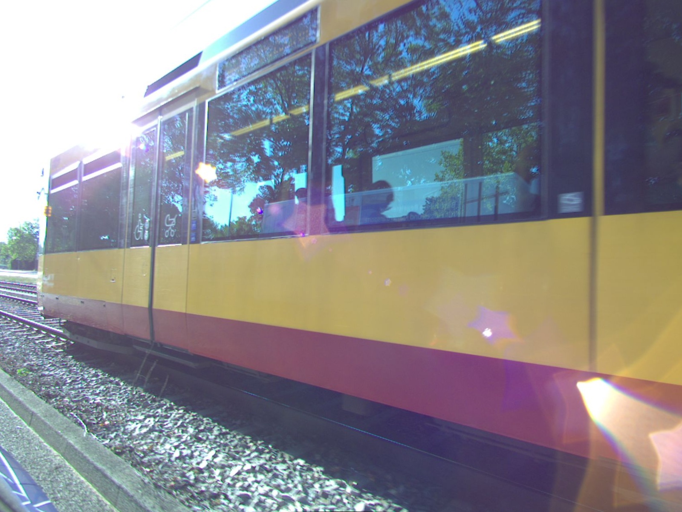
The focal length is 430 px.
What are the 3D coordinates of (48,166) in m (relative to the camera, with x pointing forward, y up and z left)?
(7.58, 1.53, 5.18)

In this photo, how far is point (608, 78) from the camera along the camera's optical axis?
182 cm

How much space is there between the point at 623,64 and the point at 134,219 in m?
4.97

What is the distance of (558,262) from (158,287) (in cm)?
388

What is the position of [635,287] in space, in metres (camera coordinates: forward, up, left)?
(1.70, -0.12, -1.19)

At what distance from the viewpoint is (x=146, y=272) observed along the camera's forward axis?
15.3ft

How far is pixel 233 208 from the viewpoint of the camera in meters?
4.38

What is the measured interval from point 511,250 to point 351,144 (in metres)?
1.20

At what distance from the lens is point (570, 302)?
73.2 inches

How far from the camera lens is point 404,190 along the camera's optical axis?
258 cm

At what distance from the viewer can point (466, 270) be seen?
2197 millimetres

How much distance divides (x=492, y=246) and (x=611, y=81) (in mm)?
848

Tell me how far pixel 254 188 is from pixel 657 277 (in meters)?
3.84

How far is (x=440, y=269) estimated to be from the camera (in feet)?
7.53

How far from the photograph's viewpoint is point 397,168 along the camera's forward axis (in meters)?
2.42

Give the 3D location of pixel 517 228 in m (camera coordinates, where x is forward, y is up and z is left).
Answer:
(2.03, 0.13, -0.84)

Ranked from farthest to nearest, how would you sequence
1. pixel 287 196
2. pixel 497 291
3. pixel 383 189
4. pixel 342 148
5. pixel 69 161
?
1. pixel 69 161
2. pixel 287 196
3. pixel 342 148
4. pixel 383 189
5. pixel 497 291

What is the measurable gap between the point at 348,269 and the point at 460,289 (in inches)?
31.6

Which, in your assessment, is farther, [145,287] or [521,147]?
[145,287]

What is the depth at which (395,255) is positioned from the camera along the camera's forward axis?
2.50 metres

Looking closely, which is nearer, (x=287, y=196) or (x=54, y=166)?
(x=287, y=196)

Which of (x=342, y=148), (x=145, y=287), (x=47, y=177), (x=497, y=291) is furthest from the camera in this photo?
(x=47, y=177)

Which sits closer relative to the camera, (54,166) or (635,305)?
(635,305)
